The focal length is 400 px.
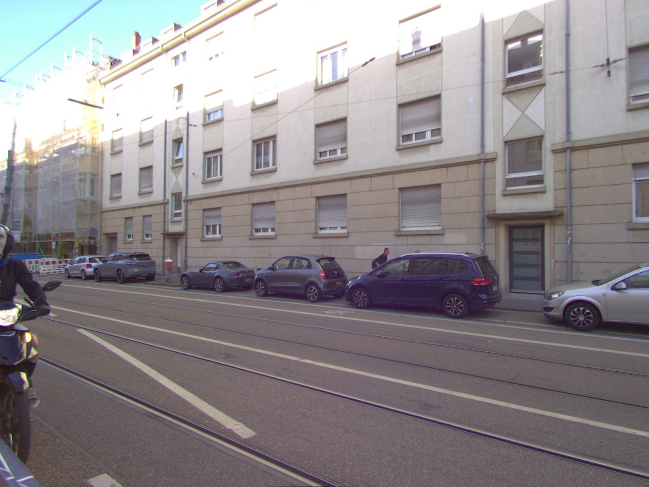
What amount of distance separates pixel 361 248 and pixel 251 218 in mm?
6799

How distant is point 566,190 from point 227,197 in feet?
51.7

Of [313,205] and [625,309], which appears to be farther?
[313,205]

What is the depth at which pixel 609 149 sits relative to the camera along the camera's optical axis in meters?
11.8

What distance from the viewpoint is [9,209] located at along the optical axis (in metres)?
37.7

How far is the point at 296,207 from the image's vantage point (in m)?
18.8

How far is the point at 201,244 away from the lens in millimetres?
23047

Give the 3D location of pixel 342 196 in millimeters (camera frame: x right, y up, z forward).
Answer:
(772, 1989, 17506)

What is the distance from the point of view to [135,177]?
27797 mm

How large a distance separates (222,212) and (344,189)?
8.01m

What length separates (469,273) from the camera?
10.2m

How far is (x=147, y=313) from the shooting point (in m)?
10.0

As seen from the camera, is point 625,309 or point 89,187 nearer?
point 625,309

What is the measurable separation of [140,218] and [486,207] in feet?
73.5

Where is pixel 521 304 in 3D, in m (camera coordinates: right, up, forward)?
(5.77, -1.73, 12.07)

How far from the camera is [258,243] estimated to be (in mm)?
20338

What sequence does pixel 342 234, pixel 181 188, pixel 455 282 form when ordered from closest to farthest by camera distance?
pixel 455 282 < pixel 342 234 < pixel 181 188

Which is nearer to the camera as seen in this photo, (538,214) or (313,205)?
(538,214)

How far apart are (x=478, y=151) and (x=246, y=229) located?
38.8 ft

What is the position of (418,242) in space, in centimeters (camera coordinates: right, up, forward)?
(351, 3, 1519)

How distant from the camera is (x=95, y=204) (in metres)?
31.1

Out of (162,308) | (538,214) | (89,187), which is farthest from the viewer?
(89,187)

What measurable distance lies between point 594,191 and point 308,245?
10765mm
